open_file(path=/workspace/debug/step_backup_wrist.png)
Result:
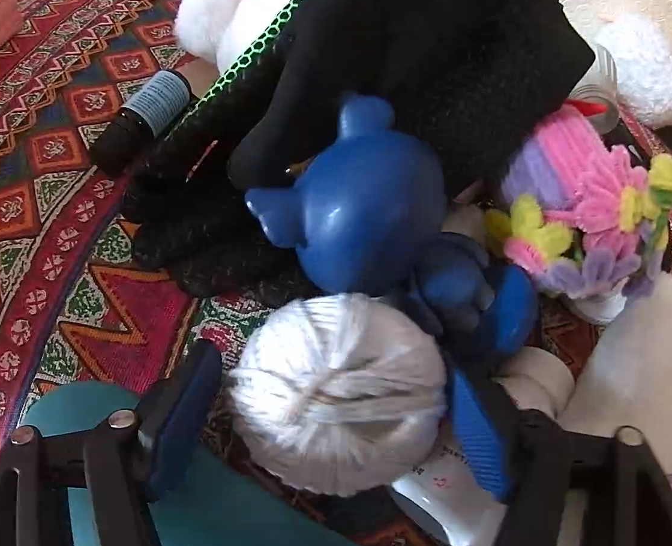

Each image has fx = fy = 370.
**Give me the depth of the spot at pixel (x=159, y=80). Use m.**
About 0.158 metres.

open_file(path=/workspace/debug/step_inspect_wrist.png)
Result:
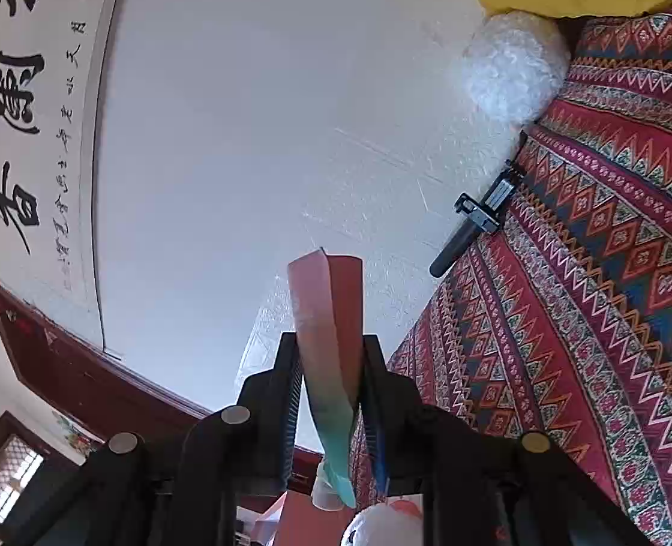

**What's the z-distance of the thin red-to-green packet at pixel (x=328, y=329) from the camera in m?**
About 0.102 metres from the camera.

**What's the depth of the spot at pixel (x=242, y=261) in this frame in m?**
Maybe 0.836 metres.

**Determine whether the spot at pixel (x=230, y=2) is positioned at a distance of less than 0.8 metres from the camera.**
yes

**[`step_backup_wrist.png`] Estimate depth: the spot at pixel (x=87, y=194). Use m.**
That's 0.140 metres.

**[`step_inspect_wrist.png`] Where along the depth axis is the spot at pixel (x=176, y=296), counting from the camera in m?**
Looks like 0.933 metres.

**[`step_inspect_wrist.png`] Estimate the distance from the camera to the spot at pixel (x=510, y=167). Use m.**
0.463 metres.

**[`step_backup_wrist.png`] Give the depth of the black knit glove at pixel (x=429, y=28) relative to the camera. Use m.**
Somewhere near 0.110 metres.

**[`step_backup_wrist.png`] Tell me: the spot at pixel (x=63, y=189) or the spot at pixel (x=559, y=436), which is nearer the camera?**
The spot at pixel (x=559, y=436), it seems.

